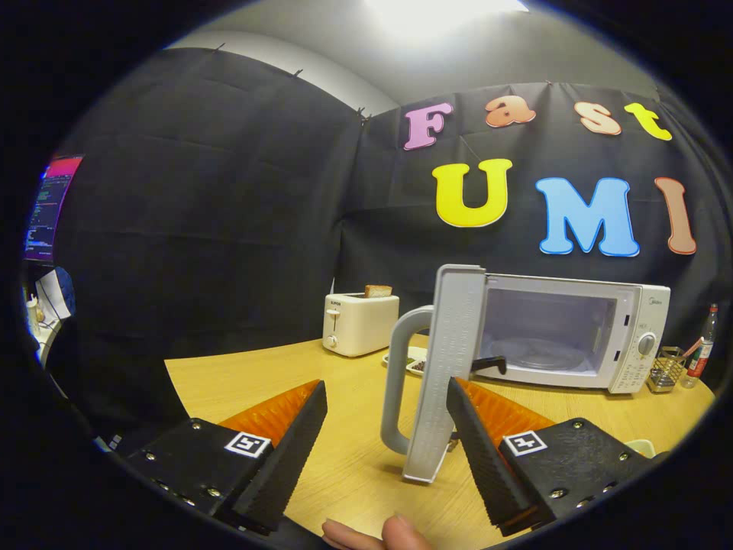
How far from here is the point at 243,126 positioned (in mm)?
709

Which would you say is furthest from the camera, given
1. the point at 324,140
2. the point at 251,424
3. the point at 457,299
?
the point at 324,140

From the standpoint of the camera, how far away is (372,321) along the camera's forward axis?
61.0cm

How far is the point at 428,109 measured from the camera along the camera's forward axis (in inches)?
36.68

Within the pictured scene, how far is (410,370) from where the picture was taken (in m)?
0.488

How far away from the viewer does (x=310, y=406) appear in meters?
0.107

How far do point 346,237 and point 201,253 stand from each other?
633 millimetres

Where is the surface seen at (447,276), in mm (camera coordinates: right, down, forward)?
(47, 1, 142)

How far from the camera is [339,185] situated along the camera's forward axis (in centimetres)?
106.2

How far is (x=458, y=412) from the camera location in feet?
0.350

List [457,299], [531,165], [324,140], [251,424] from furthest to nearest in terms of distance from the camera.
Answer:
[324,140] → [531,165] → [457,299] → [251,424]

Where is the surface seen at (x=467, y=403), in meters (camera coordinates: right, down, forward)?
(0.049, 0.073, 0.101)

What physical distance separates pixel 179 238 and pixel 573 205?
4.092ft

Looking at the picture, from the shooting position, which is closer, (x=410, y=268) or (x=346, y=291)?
(x=410, y=268)

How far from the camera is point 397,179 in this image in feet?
3.278

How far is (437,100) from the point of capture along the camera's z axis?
906 mm

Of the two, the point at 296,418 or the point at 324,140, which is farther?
the point at 324,140

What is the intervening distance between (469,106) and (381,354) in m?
1.189

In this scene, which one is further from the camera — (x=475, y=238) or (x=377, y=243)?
(x=377, y=243)

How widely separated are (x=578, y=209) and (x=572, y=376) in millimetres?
575

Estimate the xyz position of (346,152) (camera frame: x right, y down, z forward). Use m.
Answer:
(-0.110, -0.675, 1.066)

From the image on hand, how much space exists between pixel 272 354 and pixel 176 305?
427mm

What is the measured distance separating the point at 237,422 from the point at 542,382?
0.489m
